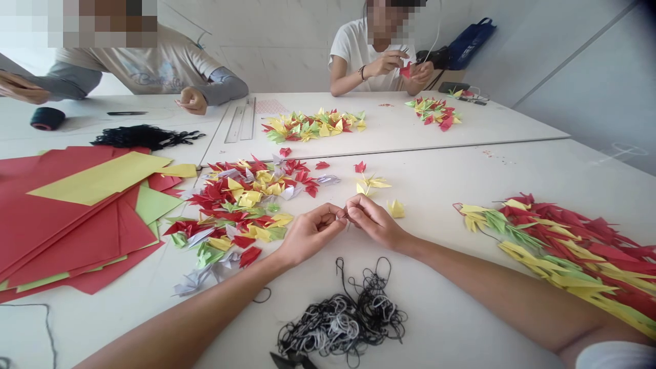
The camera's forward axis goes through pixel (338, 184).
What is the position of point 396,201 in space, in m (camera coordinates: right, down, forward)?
(0.115, 0.044, 0.324)

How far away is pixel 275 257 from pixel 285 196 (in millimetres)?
155

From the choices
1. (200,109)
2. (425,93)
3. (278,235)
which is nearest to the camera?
(278,235)

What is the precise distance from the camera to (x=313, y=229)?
9.23 inches

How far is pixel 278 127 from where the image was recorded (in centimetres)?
49.2

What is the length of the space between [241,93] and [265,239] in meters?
0.817

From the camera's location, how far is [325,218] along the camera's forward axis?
262 millimetres

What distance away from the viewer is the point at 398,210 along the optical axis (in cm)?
32.2

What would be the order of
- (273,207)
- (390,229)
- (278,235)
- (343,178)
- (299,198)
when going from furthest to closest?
(343,178) → (299,198) → (273,207) → (278,235) → (390,229)

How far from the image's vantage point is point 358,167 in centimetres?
40.7

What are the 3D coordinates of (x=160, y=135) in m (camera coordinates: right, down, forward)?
(-0.511, -0.189, 0.463)

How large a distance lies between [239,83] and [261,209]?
2.495 ft

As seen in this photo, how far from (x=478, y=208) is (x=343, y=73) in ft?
2.783

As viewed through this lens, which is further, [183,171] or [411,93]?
[411,93]

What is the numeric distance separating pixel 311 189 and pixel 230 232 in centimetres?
17.5

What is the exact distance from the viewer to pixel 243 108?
0.620m

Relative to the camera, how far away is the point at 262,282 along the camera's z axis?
0.207 metres

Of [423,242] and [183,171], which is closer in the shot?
[423,242]

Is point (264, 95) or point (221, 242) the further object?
point (264, 95)

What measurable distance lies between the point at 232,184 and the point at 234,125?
35.6cm

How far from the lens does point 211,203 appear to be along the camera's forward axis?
318mm

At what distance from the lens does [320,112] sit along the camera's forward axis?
57.5 cm

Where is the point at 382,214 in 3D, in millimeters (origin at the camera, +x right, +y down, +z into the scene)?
(68, 60, 250)
